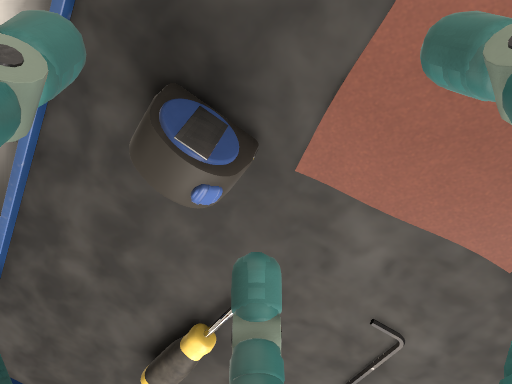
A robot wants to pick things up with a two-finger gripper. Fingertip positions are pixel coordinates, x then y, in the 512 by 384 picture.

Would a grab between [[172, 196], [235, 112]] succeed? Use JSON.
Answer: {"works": true}

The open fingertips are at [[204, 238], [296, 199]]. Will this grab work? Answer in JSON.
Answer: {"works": false, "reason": "misses"}

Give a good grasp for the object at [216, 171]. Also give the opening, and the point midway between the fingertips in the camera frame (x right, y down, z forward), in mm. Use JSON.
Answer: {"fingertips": [[135, 109], [241, 187]], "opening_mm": 80, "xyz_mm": [-41, -26, 287]}

